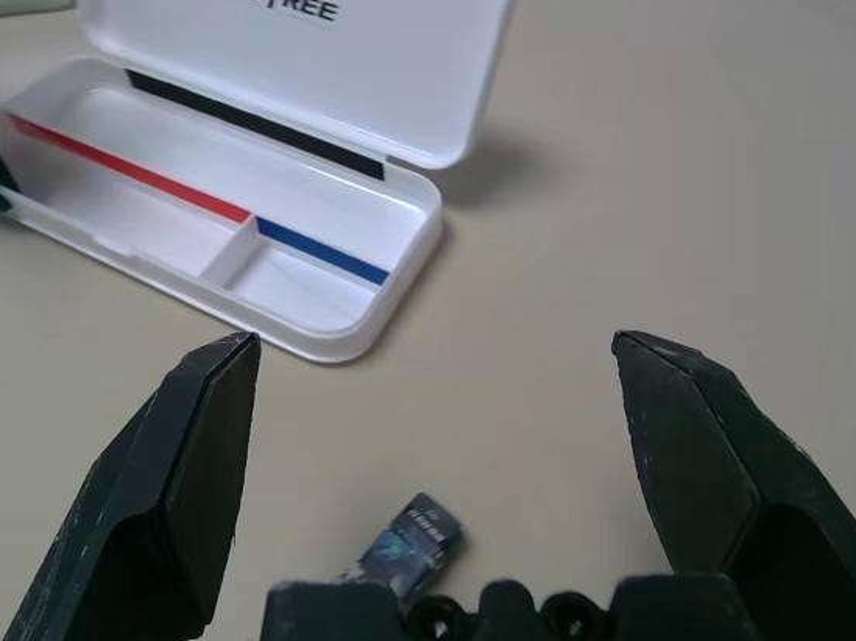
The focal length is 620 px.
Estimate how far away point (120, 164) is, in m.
0.269
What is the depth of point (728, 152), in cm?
28.9
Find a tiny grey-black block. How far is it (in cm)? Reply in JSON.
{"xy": [410, 541], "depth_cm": 17.5}
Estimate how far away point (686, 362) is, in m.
0.098
